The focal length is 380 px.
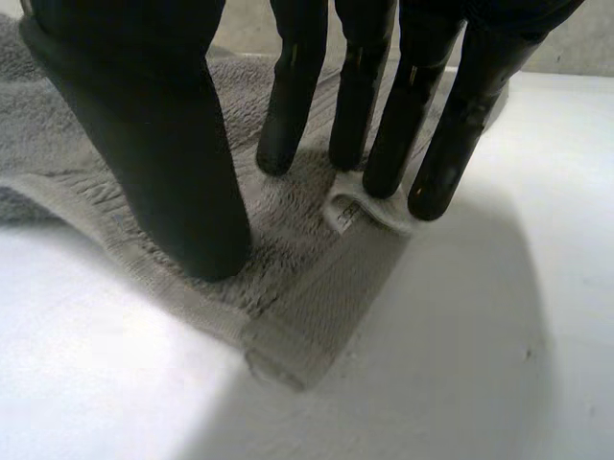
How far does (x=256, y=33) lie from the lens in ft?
2.05

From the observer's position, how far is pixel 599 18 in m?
0.47

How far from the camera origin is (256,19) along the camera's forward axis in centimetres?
61.3

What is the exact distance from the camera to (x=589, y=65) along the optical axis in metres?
0.49

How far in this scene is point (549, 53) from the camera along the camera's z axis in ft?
1.64
